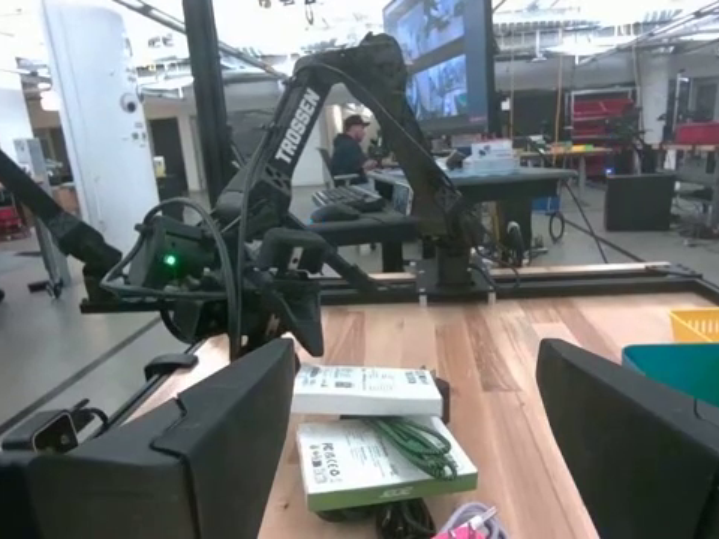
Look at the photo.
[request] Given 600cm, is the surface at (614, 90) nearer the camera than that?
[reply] Yes
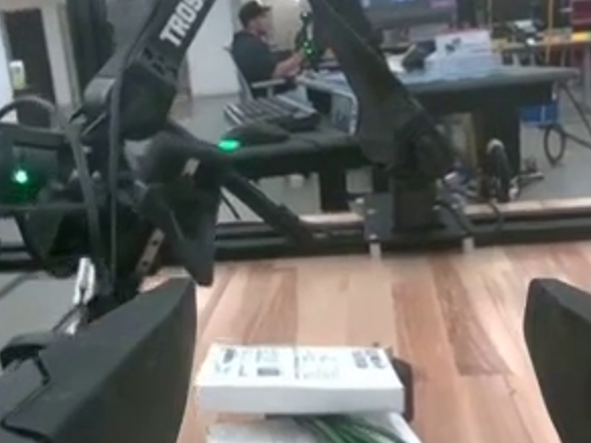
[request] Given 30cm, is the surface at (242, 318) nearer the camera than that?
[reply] No
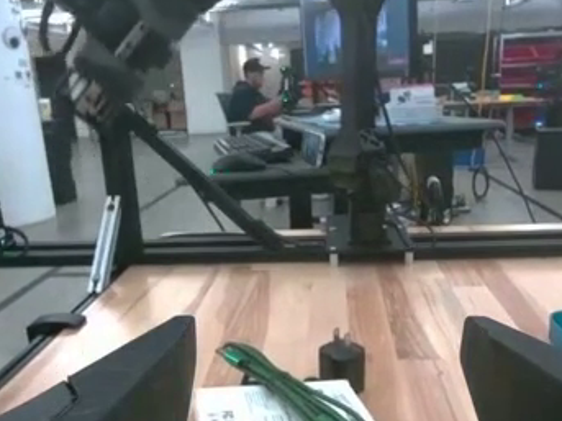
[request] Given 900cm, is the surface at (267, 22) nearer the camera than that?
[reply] Yes
